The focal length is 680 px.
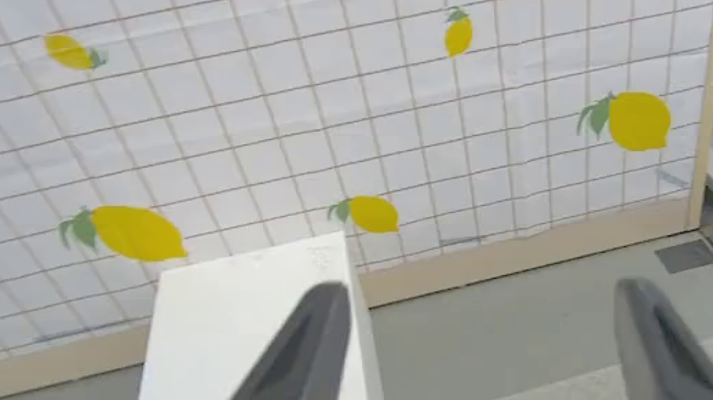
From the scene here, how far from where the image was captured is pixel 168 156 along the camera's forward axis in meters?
0.745

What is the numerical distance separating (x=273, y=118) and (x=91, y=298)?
325mm

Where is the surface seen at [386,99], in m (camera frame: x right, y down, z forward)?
(0.032, -0.108, 0.732)

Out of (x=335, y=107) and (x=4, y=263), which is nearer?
(x=335, y=107)

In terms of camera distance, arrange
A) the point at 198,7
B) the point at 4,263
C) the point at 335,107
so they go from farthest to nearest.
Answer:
the point at 4,263 → the point at 335,107 → the point at 198,7

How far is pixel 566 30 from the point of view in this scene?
70.7 centimetres

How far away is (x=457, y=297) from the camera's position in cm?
90.4

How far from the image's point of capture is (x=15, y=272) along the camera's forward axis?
809 mm

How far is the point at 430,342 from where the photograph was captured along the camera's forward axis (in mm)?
855

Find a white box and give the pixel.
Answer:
[241,348]

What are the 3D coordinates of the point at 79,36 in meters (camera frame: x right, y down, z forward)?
(-0.249, -0.148, 0.664)

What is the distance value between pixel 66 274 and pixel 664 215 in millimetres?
750

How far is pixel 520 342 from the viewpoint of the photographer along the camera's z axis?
2.685 ft

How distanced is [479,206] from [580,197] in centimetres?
13.3

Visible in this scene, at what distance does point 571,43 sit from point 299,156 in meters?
0.320

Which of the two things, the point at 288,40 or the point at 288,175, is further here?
the point at 288,175

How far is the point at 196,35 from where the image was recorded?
675mm

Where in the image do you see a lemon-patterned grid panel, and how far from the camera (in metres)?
(131, 58), 0.681 metres

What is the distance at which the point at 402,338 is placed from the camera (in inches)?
34.26
